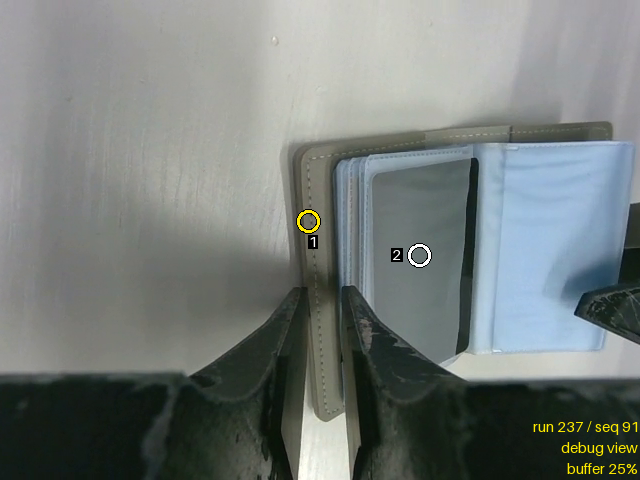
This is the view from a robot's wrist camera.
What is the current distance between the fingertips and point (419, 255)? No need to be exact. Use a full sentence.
Measured from the fingertips, point (419, 255) is 45 mm away.
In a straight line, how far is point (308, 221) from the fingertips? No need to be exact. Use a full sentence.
Point (308, 221) lies roughly 26 mm from the fingertips.
